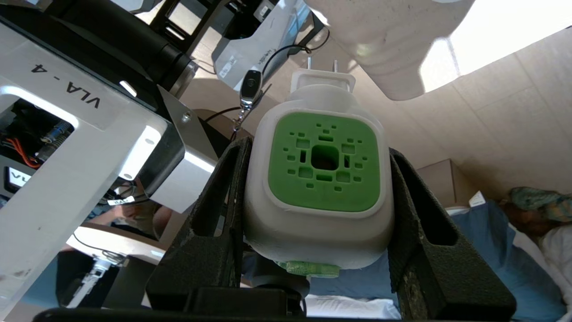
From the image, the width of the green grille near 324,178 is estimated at 4 cm.
